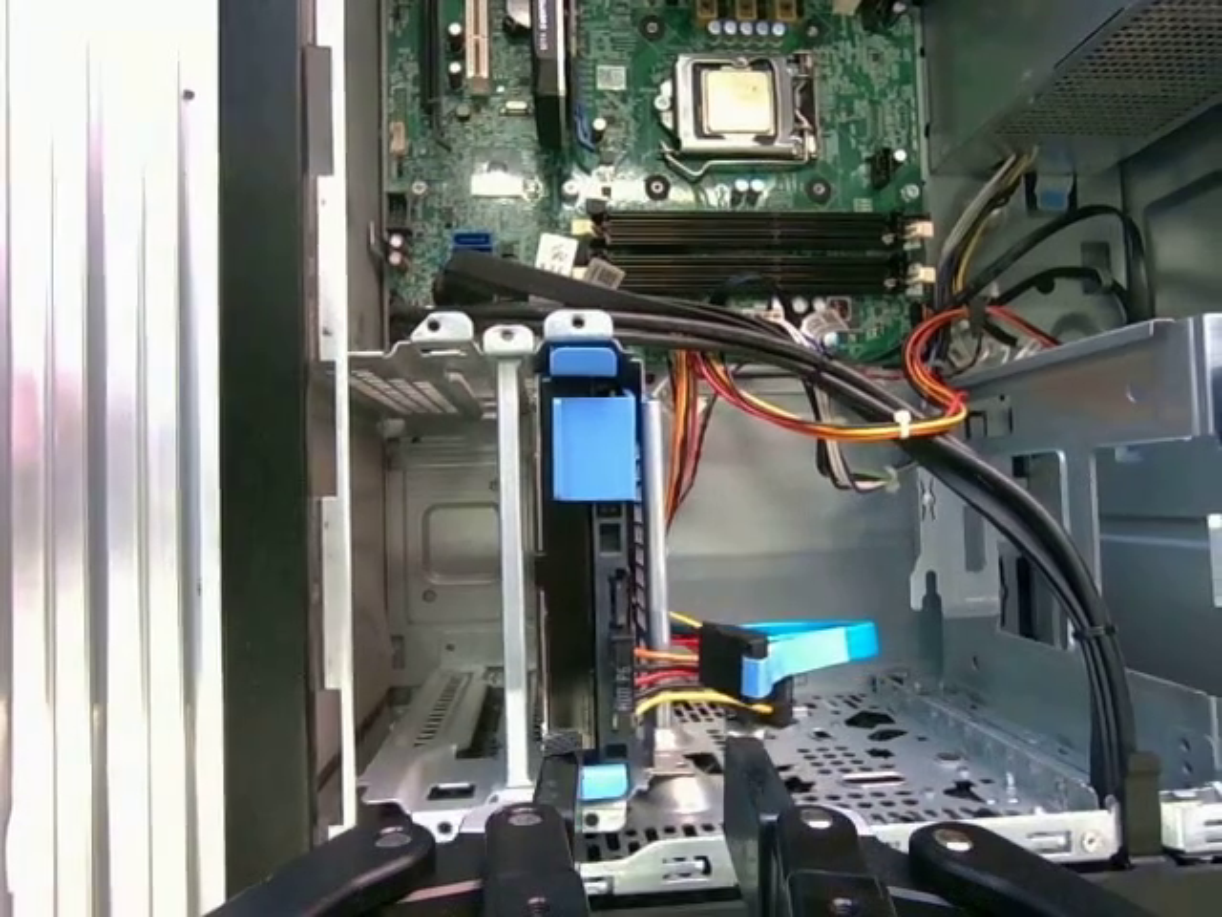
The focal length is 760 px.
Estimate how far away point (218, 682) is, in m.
0.17
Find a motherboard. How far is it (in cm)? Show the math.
Location: (676, 148)
Endpoints: (386, 179), (921, 179)
Apparent size = 921 - 386 = 535 px
Actual size: about 24.4 cm
Distance = focal length * actual size / apparent size = 760 * 24.4 / 535 = 34.7 cm
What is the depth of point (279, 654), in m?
0.17
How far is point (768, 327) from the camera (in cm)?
28.3
